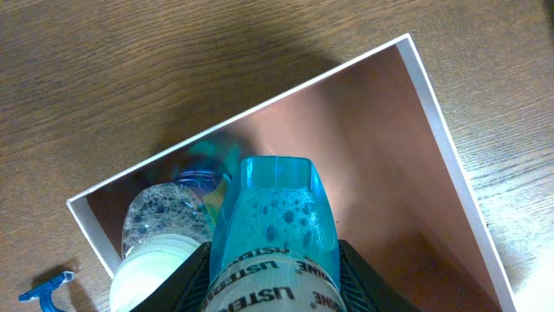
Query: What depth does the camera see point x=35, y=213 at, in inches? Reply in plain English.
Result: The depth is 9.1 inches.
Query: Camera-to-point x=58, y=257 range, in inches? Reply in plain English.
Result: I'd say 9.3 inches.
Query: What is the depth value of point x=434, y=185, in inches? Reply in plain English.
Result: Around 9.7 inches.
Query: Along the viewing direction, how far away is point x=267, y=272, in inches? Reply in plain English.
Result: It's 2.7 inches away.
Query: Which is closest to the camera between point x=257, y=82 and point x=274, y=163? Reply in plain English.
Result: Closer: point x=274, y=163
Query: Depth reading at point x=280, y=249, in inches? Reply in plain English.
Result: I'd say 3.0 inches.
